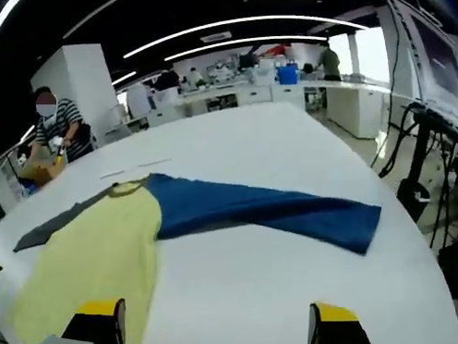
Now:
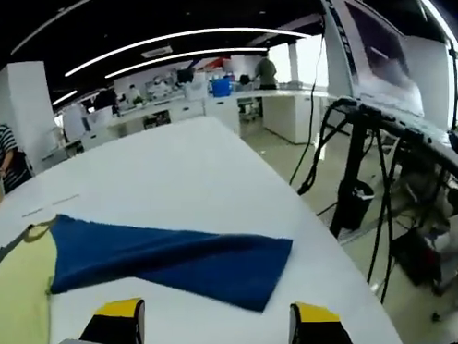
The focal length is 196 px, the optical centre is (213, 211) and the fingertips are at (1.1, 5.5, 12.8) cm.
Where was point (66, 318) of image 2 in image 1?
[174, 263]
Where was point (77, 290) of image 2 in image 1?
[188, 237]
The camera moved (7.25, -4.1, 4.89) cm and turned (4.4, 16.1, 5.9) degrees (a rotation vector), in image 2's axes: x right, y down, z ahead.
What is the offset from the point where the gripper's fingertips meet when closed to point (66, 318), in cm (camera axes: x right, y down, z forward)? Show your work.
Match in image 1: (174, 263)
Lens distortion: too large to triangulate
Depth by eye ≈ 14.3 cm
Right of the camera ≈ -15.8 cm
Down from the camera ≈ 11.6 cm
From the fingertips = (right, down, depth) - fingertips = (-15.8, 11.6, 14.3) - (1.1, 5.5, 12.8) = (-16.9, 6.1, 1.5) cm
Would closing now pinch that exact spot? no
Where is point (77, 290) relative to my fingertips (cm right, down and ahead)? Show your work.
Match in image 1: (188, 237)
Lens distortion: too large to triangulate
Depth by eye ≈ 17.9 cm
Right of the camera ≈ -16.3 cm
Down from the camera ≈ 9.5 cm
From the fingertips = (right, down, depth) - fingertips = (-16.3, 9.5, 17.9) - (1.1, 5.5, 12.8) = (-17.4, 4.0, 5.1) cm
Would closing now pinch that exact spot? no
